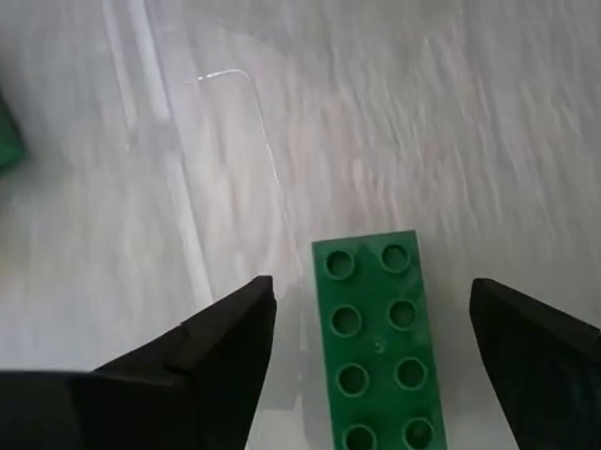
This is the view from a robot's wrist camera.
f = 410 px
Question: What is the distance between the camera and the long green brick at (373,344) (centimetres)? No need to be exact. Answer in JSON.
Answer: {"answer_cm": 11}

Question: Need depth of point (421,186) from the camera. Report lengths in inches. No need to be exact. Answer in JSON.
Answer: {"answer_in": 6}

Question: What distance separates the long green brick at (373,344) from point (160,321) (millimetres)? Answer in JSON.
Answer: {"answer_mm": 74}

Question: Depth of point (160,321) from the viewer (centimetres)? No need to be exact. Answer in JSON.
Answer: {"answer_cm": 14}

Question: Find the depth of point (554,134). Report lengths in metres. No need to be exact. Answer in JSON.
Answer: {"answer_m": 0.14}

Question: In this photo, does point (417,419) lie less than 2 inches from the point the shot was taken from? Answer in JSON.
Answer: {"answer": false}

